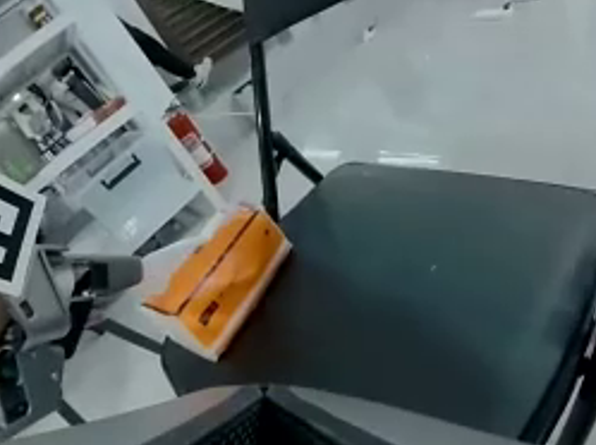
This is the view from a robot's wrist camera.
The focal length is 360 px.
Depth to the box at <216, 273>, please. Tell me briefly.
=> The depth of the box at <216, 273> is 0.357 meters.
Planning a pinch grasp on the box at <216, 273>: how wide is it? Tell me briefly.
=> To grasp the box at <216, 273>, the gripper must open about 0.088 meters.
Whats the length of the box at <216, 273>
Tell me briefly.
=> Lengthwise, the box at <216, 273> comes in at around 0.152 meters.
